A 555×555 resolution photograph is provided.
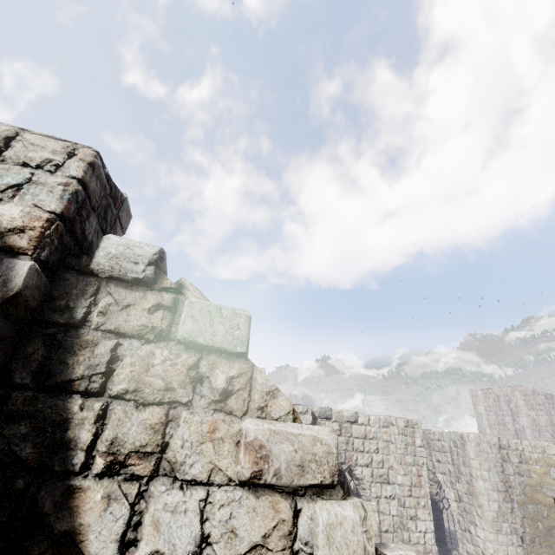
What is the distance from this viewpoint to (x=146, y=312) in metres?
2.12

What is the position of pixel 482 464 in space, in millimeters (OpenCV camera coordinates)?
(8592, 7829, 11625)

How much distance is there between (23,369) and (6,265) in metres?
0.67

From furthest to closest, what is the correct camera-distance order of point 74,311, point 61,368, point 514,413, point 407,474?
point 514,413 > point 407,474 > point 74,311 > point 61,368

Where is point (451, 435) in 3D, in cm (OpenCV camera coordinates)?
(817, 744, 1305)

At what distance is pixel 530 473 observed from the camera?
39.7 feet

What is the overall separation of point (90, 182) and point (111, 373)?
1577mm

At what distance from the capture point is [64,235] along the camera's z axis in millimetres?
2100

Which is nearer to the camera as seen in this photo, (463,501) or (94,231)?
(94,231)

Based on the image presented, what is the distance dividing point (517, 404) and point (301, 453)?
39.3 meters

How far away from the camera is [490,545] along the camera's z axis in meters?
10.5

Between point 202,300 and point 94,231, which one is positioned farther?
point 94,231

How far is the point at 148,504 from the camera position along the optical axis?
5.43 ft

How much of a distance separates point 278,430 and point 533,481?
16.6m

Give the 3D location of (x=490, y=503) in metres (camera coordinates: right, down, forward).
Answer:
(8.46, 8.97, 11.02)

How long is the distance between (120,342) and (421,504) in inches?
524

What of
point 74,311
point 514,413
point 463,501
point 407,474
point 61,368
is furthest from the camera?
point 514,413

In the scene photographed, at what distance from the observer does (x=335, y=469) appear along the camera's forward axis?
1.99 m

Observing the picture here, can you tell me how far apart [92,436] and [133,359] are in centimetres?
49

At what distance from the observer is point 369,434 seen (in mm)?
11266

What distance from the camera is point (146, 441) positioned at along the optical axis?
178 centimetres

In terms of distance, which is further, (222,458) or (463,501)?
(463,501)

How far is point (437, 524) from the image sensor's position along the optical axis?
13.7m
